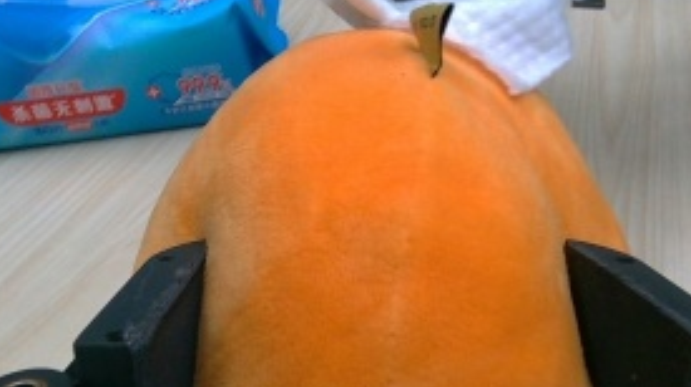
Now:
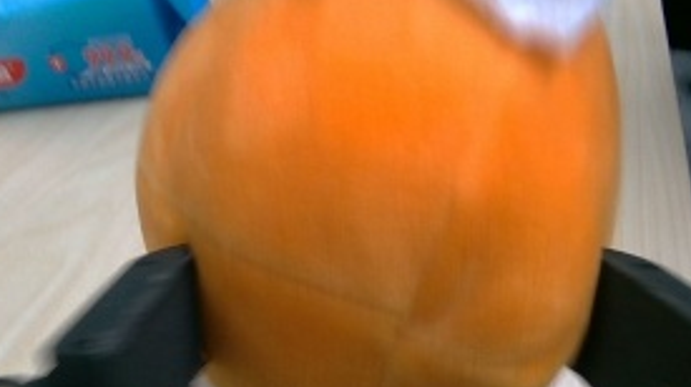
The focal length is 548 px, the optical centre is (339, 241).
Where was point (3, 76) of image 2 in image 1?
[106, 105]
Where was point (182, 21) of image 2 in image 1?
[265, 51]
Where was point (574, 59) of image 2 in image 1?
moved
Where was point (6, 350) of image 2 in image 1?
hidden
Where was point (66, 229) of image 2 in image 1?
hidden
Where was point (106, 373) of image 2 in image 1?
on the gripper
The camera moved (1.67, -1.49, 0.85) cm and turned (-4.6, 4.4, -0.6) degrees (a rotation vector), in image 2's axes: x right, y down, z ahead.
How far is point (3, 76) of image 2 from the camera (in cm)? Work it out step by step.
In image 1: (106, 105)
Lens distortion: small
Without the rotation = (106, 105) rotated by (4.6, -4.4, 0.6) degrees = (50, 48)
Parallax in x = 50 − 3 = 47 px
Pixels from centre = 50 − 339 = -289 px
Depth = (focal length × move right − pixels from centre × move ahead) ÷ parallax = (548 × 1.67 − (-289) × 0.85) ÷ 47 = (915.16 − (-245.65)) ÷ 47 = 1160.81 ÷ 47 = 24.7 cm
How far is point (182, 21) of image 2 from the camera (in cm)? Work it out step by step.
In image 1: (265, 51)
Lens distortion: small
Without the rotation = (265, 51) rotated by (4.6, -4.4, 0.6) degrees = (221, -4)
Parallax in x = 221 − 182 = 39 px
Pixels from centre = 221 − 339 = -118 px
Depth = (focal length × move right − pixels from centre × move ahead) ÷ parallax = (548 × 1.67 − (-118) × 0.85) ÷ 39 = (915.16 − (-100.3)) ÷ 39 = 1015.46 ÷ 39 = 26.0 cm
